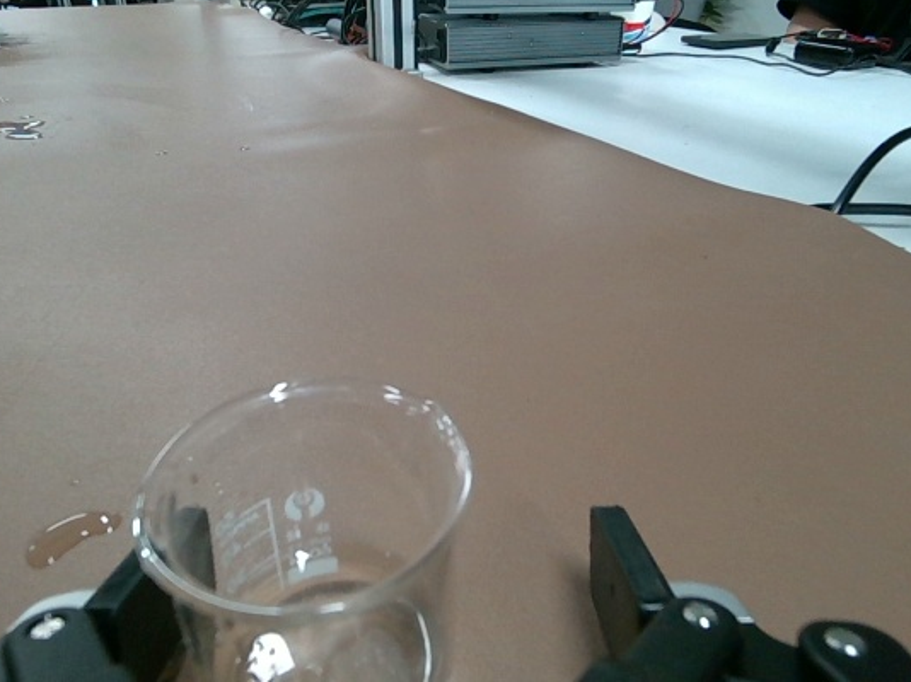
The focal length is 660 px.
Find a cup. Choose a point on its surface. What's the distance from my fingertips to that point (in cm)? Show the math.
Where the fingertips would meet: pixel (398, 515), depth: about 16.4 cm
Cup: pixel (302, 548), depth: about 16.3 cm
Forward = object depth - fingertip depth = 16.3 - 16.4 = -0.1 cm
Right of the fingertips: about -2.4 cm
Down from the fingertips: about 0.8 cm
Total distance = sqrt(forward^2 + right^2 + down^2) = sqrt((-0.1)^2 + (-2.4)^2 + 0.8^2) = 2.5 cm
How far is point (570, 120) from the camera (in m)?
0.60
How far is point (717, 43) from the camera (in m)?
1.02
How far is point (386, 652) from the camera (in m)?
0.14
